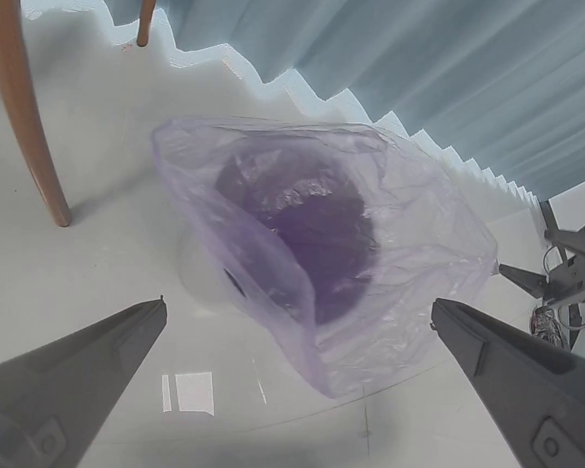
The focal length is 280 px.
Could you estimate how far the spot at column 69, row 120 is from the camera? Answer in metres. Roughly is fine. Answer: 0.39 metres.
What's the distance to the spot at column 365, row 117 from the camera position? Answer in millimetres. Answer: 835 millimetres.
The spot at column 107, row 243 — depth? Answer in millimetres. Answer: 397 millimetres.
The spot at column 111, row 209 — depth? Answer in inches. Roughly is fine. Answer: 16 inches.
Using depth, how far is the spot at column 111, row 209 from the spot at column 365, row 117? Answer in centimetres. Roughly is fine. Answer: 75 centimetres.
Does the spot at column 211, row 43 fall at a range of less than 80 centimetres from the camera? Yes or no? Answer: Yes.
